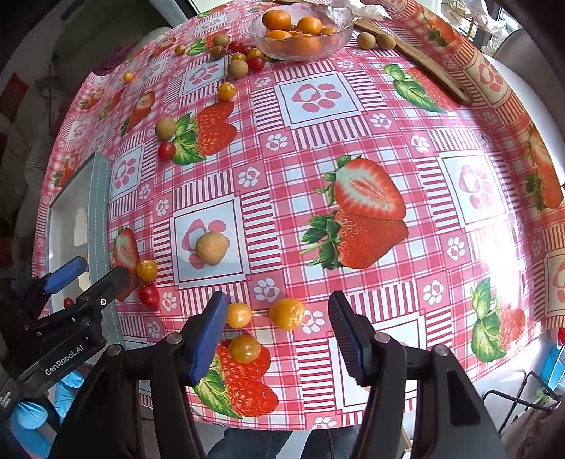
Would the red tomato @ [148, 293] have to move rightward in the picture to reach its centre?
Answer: yes
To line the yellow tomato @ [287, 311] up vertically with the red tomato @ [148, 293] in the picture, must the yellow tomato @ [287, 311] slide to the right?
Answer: no
